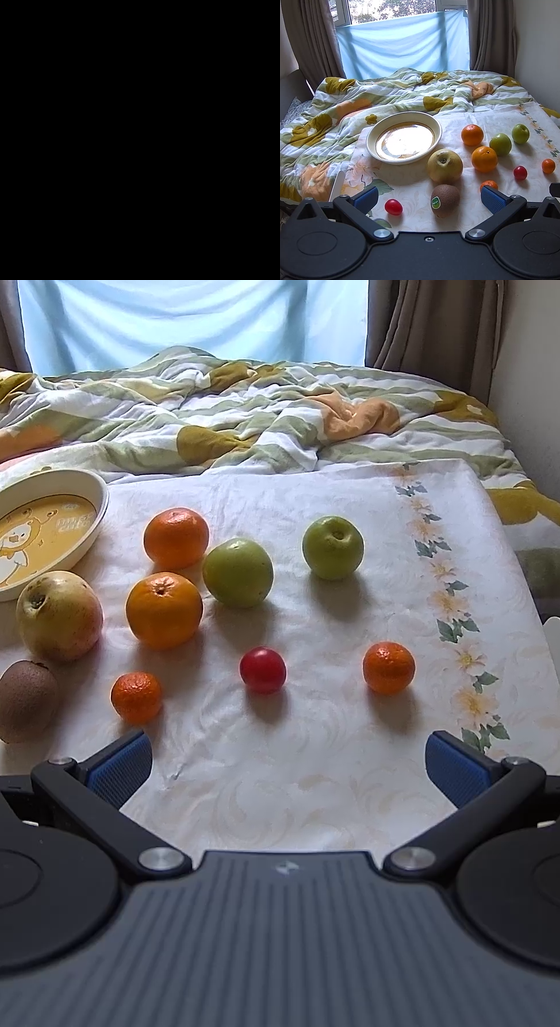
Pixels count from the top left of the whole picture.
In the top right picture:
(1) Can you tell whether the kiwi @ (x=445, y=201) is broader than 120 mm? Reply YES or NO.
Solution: NO
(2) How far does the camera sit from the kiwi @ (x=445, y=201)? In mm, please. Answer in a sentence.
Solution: The range from the camera to the kiwi @ (x=445, y=201) is 252 mm.
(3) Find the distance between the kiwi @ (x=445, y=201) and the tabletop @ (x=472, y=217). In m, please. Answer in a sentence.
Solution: The distance of the kiwi @ (x=445, y=201) from the tabletop @ (x=472, y=217) is about 0.063 m.
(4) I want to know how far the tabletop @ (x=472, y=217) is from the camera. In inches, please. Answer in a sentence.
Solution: Relative to the camera, the tabletop @ (x=472, y=217) sits at a depth of 10.3 in.
